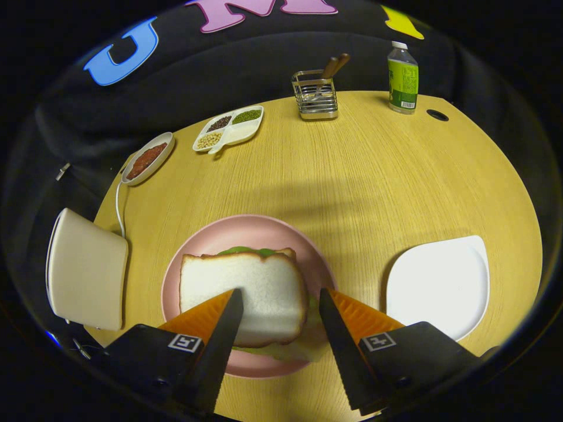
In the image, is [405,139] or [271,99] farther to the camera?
[271,99]

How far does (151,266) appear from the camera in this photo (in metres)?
0.256

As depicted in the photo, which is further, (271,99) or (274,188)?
(271,99)

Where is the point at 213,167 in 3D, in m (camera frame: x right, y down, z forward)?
(-0.127, -0.095, 0.339)

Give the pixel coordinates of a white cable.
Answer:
(118, 204)

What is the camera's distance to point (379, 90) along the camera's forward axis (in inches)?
14.77

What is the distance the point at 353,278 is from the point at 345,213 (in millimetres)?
87

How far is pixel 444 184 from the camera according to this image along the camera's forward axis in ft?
0.639

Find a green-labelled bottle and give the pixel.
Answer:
[403, 79]

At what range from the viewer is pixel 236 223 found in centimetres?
22.0

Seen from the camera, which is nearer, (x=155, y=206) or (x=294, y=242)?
(x=294, y=242)

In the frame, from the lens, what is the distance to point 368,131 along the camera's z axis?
0.281 meters

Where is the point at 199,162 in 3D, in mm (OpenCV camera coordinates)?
(-172, -117, 366)

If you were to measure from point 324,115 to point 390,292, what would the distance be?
1.113 feet

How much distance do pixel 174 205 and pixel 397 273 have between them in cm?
35.9

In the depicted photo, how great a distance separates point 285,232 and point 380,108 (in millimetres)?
366

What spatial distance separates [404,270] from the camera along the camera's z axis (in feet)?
0.500

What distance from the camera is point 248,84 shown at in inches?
16.72

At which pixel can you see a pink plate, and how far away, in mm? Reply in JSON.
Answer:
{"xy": [255, 228], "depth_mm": 215}

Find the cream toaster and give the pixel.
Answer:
(85, 269)

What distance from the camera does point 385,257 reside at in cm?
18.0
